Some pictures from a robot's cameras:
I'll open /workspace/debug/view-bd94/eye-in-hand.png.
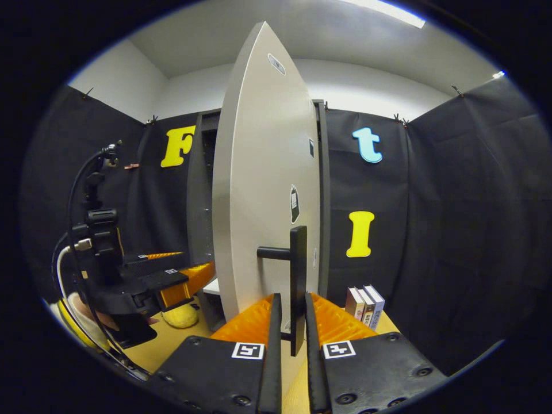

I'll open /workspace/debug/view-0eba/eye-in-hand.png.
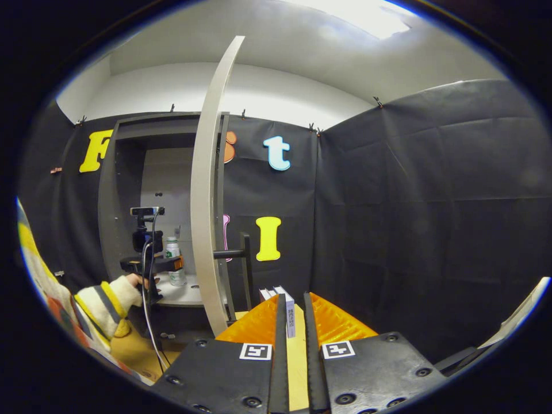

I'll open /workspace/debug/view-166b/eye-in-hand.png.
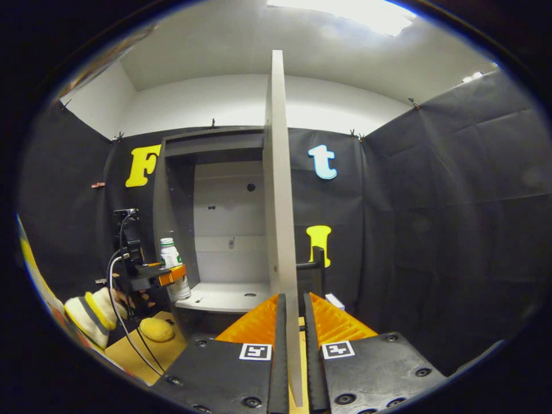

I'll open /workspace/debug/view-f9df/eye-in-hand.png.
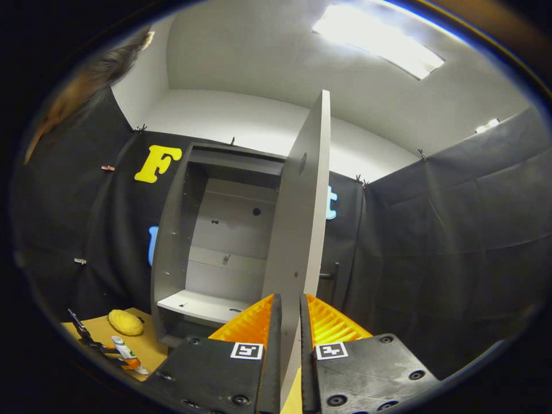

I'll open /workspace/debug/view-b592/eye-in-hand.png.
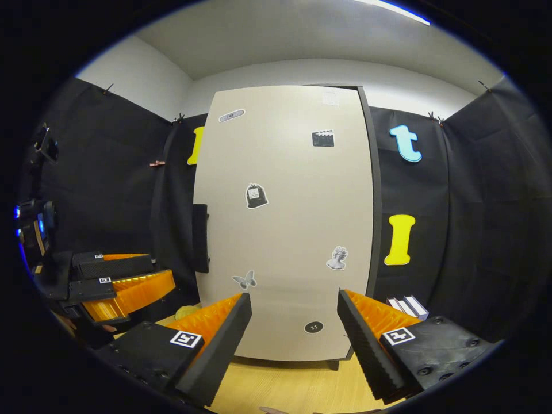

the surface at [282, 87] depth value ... 33.6 centimetres
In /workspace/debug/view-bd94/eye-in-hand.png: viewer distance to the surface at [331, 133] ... 90.8 centimetres
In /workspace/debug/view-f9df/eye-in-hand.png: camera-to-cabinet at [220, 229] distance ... 58.8 centimetres
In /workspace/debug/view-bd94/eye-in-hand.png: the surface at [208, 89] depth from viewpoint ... 104.0 centimetres
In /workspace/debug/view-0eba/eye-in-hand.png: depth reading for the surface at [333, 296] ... 88.4 centimetres
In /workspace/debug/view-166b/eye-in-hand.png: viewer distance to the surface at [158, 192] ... 38.3 centimetres
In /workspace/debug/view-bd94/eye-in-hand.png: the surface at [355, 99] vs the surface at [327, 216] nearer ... the surface at [327, 216]
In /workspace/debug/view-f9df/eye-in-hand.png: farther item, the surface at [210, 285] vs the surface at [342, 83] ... the surface at [342, 83]
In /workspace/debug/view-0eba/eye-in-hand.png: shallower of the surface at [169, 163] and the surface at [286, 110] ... the surface at [169, 163]
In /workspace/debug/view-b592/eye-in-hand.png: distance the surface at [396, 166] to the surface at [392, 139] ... 17.6 centimetres
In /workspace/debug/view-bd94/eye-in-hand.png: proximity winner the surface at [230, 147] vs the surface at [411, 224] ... the surface at [230, 147]
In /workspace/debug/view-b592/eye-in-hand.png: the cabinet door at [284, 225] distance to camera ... 31.2 centimetres
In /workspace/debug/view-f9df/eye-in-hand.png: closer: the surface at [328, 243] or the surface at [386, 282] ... the surface at [386, 282]
